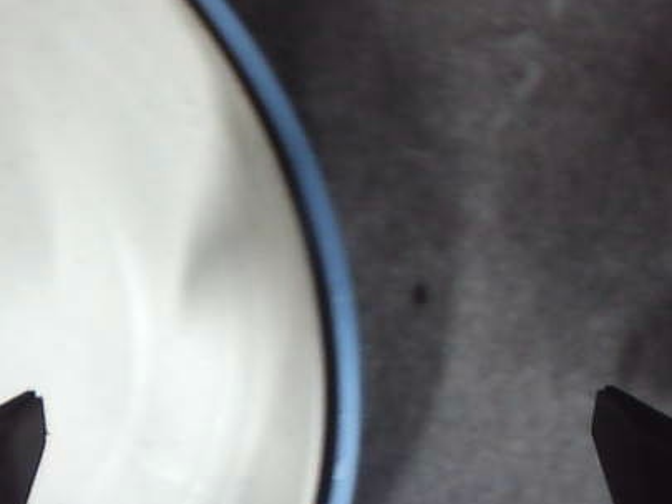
Checking alignment with the white plate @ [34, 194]: does the arm go left or right?
Left
how much further does the gripper need to advance to be level with the white plate
46mm
To aim at the white plate, must I shift up or down in what my camera sees?
Up
